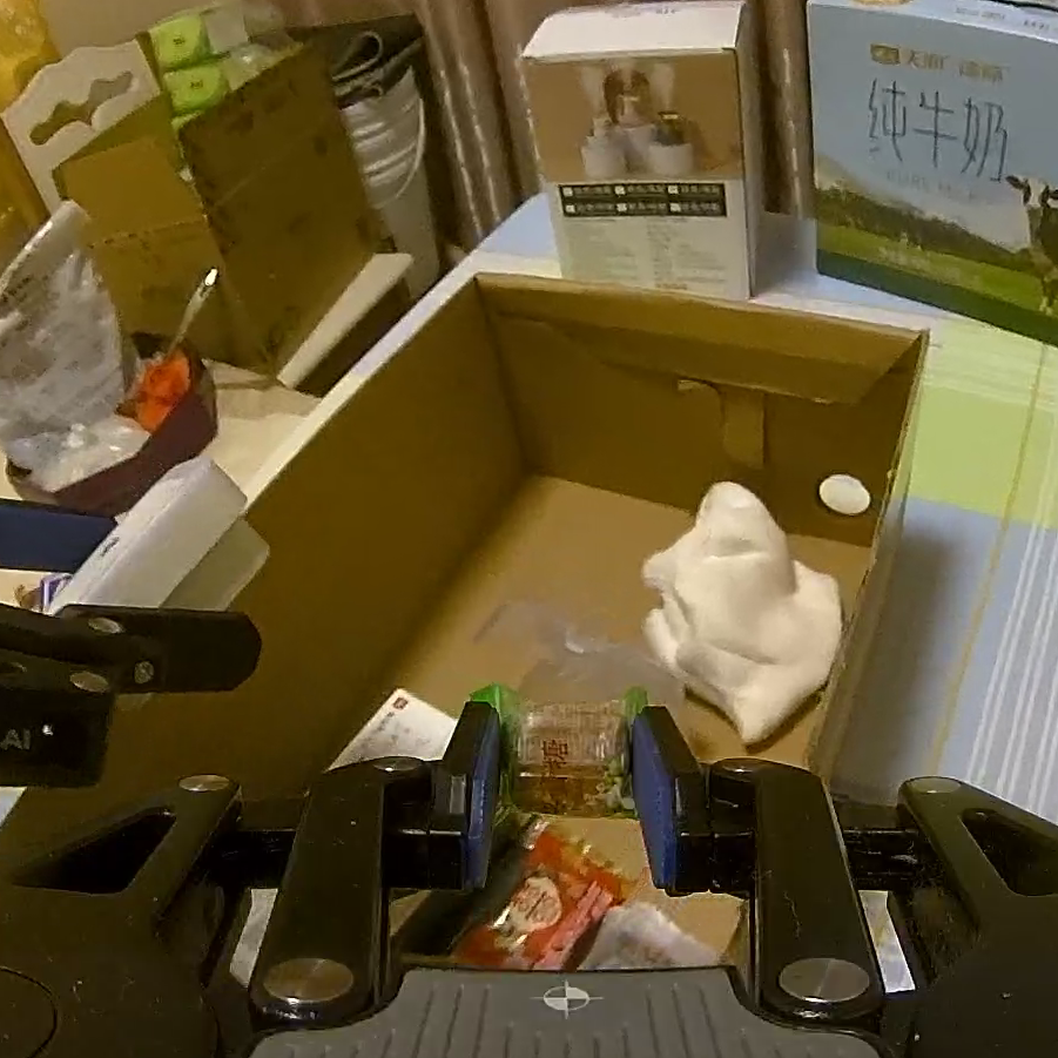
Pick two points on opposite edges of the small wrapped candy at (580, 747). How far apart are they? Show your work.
Real size ~ 1.8 cm
Edge pixels: (580, 702), (580, 816)
Size in pixels = 816 - 702 = 114 px
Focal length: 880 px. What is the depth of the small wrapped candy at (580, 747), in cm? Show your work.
Depth = focal length * real size / size in pixels = 880 * 1.8 / 114 = 13.9 cm
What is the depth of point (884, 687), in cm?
36.1
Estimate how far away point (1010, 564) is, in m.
0.39
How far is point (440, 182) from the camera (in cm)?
164.0
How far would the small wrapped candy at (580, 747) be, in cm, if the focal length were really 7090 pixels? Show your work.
Depth = focal length * real size / size in pixels = 7090 * 1.8 / 114 = 111.9 cm
